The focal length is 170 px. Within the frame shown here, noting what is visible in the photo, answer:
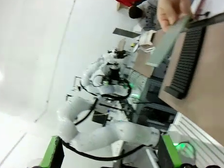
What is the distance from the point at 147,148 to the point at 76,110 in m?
0.639

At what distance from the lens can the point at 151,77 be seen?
2.024m

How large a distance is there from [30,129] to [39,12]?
11.474 feet

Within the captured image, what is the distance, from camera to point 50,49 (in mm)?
5132

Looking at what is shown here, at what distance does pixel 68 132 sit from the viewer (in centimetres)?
88.2

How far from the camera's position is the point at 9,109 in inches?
176.36

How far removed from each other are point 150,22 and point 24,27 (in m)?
4.116

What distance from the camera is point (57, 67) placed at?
529.0cm

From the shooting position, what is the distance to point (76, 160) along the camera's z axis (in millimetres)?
3502

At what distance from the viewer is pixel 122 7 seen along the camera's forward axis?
16.544ft

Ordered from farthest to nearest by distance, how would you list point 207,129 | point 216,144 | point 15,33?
point 15,33 → point 216,144 → point 207,129

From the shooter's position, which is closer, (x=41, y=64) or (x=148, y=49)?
(x=148, y=49)

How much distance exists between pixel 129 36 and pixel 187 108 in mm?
1893

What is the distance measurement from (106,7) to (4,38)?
3417 millimetres

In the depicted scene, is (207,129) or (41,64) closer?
(207,129)

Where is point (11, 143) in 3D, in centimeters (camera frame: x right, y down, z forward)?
(-212.7, 125.5, 310.2)

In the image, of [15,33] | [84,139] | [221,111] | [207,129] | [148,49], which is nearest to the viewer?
[221,111]

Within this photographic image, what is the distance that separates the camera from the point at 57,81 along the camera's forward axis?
538.1 cm

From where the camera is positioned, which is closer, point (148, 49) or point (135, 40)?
point (148, 49)

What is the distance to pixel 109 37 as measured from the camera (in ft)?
17.272

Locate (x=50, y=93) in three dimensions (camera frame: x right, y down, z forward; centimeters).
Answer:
(-200.7, 31.1, 544.1)

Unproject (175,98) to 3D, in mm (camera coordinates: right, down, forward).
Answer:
(349, 80, 904)

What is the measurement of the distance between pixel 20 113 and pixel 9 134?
1.235 metres
